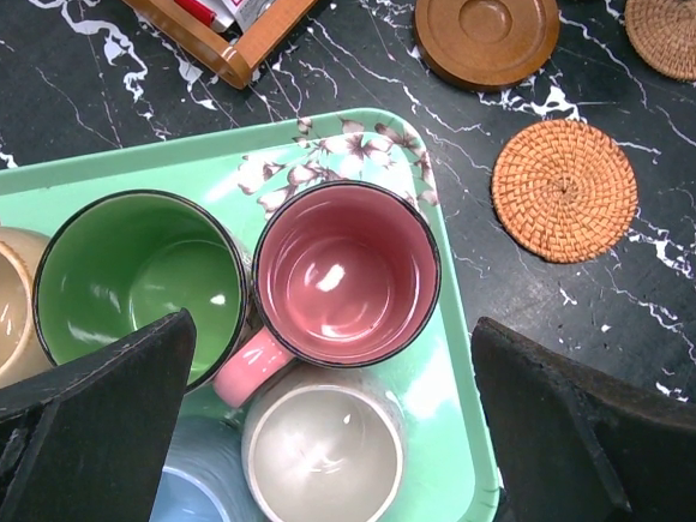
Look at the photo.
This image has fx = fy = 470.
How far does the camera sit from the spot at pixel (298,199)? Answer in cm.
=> 22 cm.
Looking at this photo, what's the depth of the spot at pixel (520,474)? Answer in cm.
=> 11 cm.
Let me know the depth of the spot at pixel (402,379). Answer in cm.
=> 32 cm.
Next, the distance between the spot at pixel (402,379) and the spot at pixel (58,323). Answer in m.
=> 0.21 m.
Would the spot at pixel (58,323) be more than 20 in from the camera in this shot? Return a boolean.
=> False
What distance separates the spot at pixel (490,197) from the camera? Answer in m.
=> 0.35 m.
